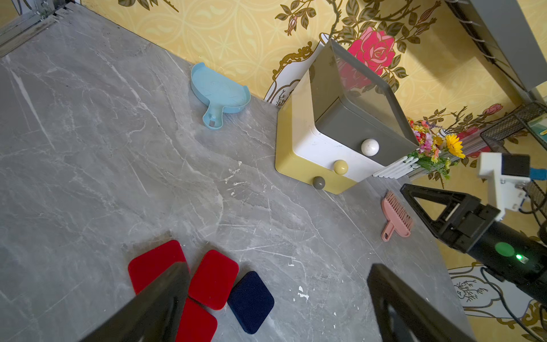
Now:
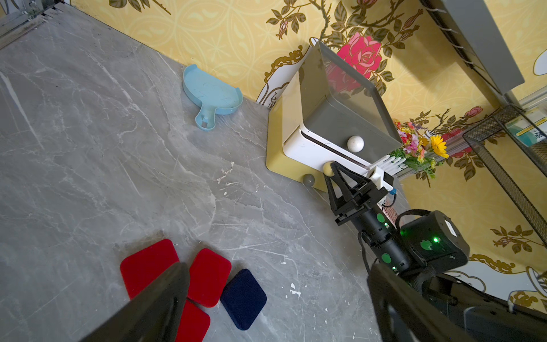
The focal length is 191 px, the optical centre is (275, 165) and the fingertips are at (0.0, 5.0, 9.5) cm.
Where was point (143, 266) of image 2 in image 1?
[150, 267]
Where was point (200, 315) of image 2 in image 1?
[207, 317]
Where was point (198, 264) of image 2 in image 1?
[205, 265]
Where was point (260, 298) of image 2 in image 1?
[267, 301]
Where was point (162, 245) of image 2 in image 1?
[170, 246]
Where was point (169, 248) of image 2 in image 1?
[177, 249]
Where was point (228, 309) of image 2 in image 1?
[235, 312]
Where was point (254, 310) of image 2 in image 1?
[261, 313]
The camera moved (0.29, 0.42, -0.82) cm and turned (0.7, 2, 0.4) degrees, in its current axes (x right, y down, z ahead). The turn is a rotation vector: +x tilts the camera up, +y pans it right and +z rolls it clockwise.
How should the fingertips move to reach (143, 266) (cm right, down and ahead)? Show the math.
In image 1: (150, 267)
Lens distortion: small
With the camera's turn undone = (150, 267) rotated by (-0.7, -2, -0.4) degrees = (140, 273)
Shift in y = 273 - 266 = 7 px, too small to triangulate
Estimated depth ≈ 23.6 cm
Right of the camera ≈ -16.3 cm
Down from the camera ≈ 11.7 cm
From the fingertips = (right, down, depth) - fingertips = (-16.3, 11.7, 23.6) - (0.0, 5.0, 9.5) = (-16.3, 6.7, 14.1) cm
Would the fingertips close on that exact spot? no
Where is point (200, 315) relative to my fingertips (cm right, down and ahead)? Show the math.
In image 1: (207, 317)
Lens distortion: small
With the camera's turn undone = (207, 317) rotated by (-0.7, -2, -0.4) degrees = (200, 323)
Shift in y = 323 - 315 = 8 px, too small to triangulate
Estimated depth ≈ 24.2 cm
Right of the camera ≈ -9.5 cm
Down from the camera ≈ 17.7 cm
From the fingertips = (right, down, depth) - fingertips = (-9.5, 17.7, 24.2) - (0.0, 5.0, 9.5) = (-9.5, 12.7, 14.7) cm
Would the fingertips close on that exact spot? no
